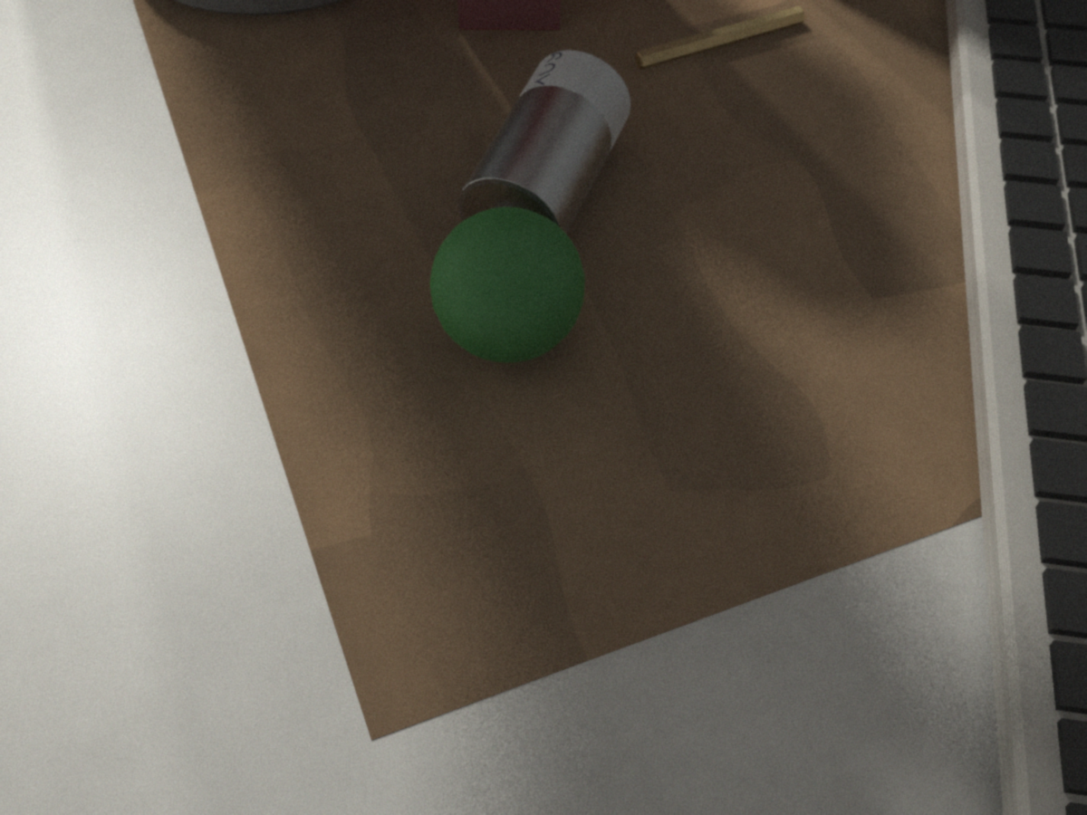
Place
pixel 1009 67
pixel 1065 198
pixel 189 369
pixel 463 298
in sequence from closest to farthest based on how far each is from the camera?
1. pixel 463 298
2. pixel 189 369
3. pixel 1065 198
4. pixel 1009 67

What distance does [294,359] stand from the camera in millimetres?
353

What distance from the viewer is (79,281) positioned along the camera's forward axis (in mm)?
370

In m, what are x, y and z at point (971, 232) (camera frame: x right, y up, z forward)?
(0.128, 0.053, 0.370)

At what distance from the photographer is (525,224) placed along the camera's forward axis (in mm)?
327

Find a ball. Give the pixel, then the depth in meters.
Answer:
(507, 284), 0.320 meters

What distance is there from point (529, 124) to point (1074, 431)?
17.3 centimetres

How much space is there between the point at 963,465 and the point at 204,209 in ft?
0.785

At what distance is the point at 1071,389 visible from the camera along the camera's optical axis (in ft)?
1.077

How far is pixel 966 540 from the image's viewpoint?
0.321 meters

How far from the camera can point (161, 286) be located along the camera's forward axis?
36.9 cm

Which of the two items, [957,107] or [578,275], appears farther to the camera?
[957,107]

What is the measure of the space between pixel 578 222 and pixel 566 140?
0.102 ft

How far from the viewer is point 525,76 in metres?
0.424

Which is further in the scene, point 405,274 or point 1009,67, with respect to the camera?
point 1009,67

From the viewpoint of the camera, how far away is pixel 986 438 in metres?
0.327

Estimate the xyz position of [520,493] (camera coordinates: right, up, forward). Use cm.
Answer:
(-0.6, -2.3, 32.8)

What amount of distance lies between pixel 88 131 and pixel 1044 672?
1.082 feet
